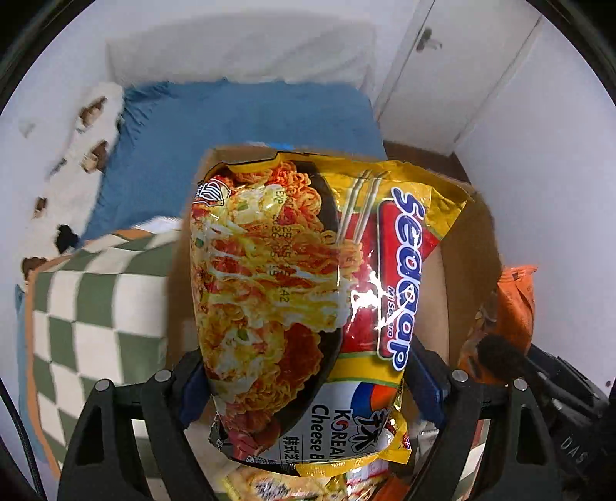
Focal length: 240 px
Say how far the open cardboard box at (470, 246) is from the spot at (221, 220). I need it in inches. Straight line: 10.9 inches.
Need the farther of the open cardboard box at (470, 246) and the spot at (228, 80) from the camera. It would be the spot at (228, 80).
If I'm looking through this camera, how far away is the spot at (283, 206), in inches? 3.3 inches.
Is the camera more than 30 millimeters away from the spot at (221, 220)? yes
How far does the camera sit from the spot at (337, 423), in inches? Depth: 2.8 inches.
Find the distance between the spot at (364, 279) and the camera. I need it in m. 0.077 meters, roughly.
